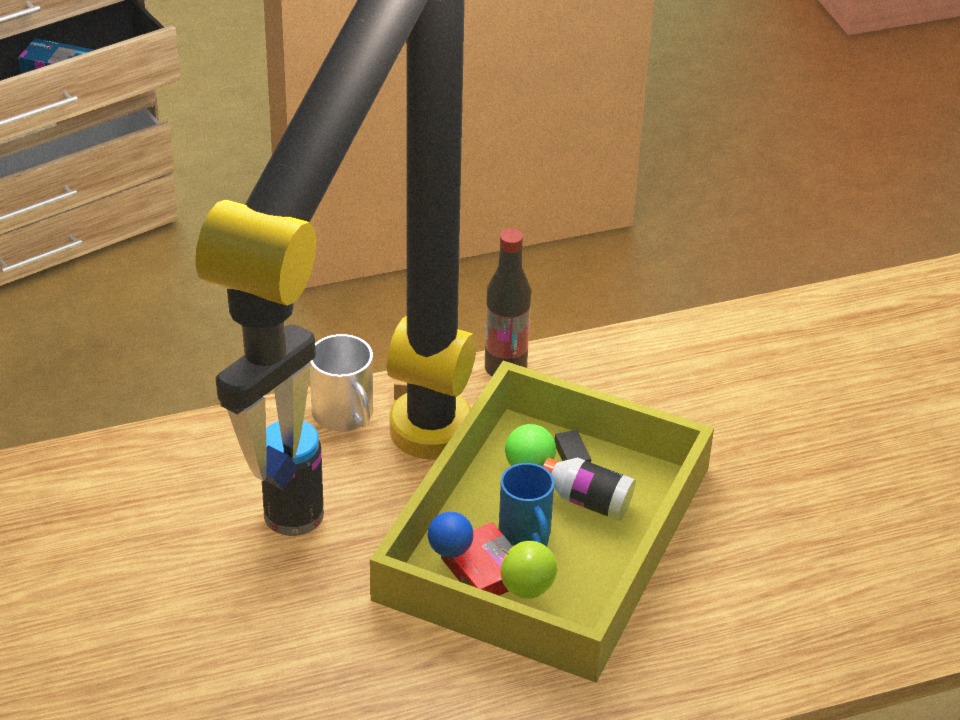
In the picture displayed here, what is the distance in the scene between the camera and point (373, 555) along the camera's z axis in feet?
8.000

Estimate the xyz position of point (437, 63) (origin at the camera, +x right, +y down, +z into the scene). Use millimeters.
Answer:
(-48, -335, 2278)

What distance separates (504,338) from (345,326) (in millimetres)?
1205

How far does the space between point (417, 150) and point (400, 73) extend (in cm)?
139.0

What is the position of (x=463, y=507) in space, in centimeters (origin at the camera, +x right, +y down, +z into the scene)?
(-2.1, 19.0, 260.2)

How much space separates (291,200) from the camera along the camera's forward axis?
2.001 metres

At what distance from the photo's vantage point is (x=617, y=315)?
12.970 ft

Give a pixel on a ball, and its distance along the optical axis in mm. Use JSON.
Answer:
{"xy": [530, 445], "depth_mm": 2605}

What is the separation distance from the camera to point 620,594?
2.401 metres

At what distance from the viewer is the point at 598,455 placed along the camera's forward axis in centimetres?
268.0

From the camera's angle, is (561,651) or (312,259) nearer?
(312,259)

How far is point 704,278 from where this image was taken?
4045 mm

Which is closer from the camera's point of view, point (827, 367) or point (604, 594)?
point (604, 594)

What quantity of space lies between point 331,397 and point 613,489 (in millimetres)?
399

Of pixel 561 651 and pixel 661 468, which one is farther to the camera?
pixel 661 468

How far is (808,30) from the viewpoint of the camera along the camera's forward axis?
4743mm

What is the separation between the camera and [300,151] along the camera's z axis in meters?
2.021

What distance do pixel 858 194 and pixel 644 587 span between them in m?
1.970
